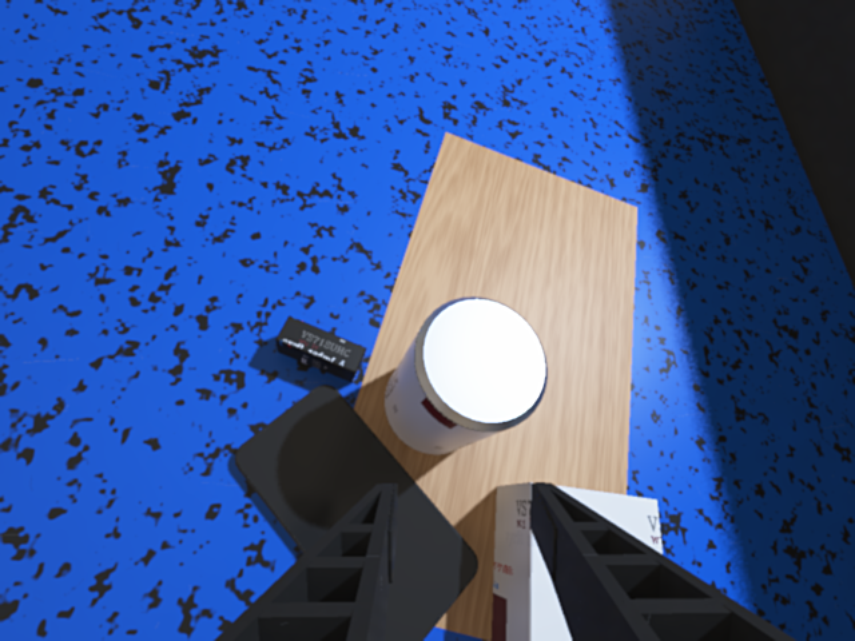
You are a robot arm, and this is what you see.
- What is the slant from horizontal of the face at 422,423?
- 90 degrees
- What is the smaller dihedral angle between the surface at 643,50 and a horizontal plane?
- 0 degrees
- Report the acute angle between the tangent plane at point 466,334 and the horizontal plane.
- 0 degrees
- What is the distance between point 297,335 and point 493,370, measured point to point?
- 13.9 cm
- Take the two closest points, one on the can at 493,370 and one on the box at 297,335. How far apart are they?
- 2.4 cm
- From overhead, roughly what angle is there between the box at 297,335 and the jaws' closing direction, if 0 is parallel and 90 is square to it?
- 20 degrees
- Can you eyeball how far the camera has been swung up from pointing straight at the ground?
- 27 degrees
